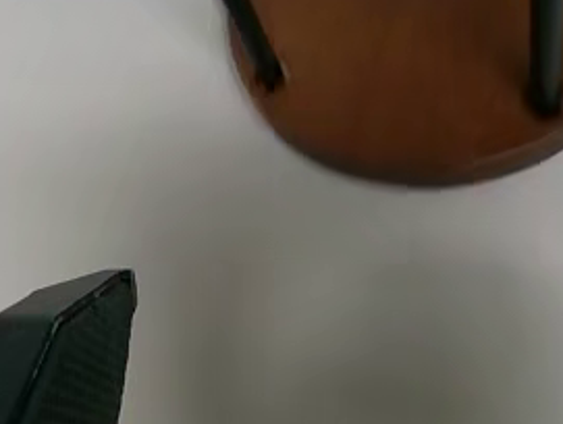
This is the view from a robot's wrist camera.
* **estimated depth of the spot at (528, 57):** 0.182 m
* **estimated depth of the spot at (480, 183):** 0.187 m
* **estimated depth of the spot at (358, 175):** 0.192 m
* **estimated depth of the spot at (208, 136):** 0.214 m
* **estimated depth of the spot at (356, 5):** 0.203 m
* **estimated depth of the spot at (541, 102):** 0.172 m
